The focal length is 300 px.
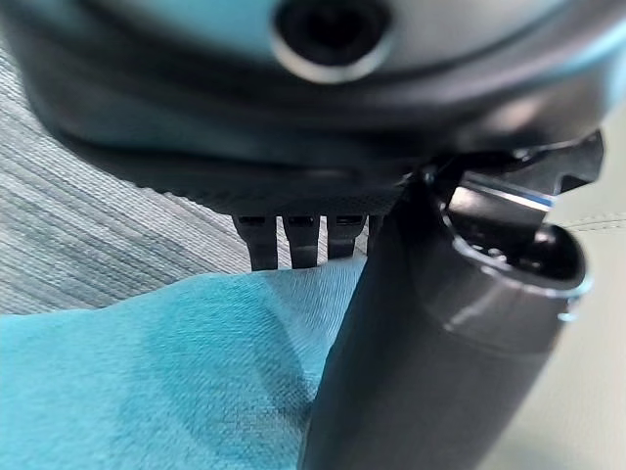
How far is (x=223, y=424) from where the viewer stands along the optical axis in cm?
9.2

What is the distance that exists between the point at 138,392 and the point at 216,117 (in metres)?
0.094

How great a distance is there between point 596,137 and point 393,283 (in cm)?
5.3

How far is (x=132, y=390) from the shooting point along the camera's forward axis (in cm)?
9.9

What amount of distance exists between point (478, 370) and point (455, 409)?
0.013 m

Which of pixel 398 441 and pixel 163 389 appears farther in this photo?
pixel 163 389

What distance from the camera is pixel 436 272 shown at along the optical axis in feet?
0.204

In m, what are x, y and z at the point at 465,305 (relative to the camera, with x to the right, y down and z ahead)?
(0.028, 0.012, 0.060)

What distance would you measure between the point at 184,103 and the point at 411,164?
45 mm

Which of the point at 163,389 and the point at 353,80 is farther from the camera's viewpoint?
the point at 163,389

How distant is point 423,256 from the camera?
0.064m

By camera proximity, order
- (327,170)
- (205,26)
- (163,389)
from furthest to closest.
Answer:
(163,389)
(327,170)
(205,26)

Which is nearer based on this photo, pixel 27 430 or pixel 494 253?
pixel 494 253

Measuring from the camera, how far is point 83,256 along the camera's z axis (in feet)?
1.519

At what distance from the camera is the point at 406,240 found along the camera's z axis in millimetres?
67

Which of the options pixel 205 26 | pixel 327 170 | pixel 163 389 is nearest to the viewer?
pixel 205 26

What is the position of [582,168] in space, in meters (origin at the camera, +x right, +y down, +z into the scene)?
(0.055, -0.017, 0.064)

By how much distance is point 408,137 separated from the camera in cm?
5.7

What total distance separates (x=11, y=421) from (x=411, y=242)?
146mm

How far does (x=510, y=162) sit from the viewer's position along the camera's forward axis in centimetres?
6.2

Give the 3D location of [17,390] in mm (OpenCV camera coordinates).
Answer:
(-113, 52, 105)

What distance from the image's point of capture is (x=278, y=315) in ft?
0.355

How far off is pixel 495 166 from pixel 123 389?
12.7 cm
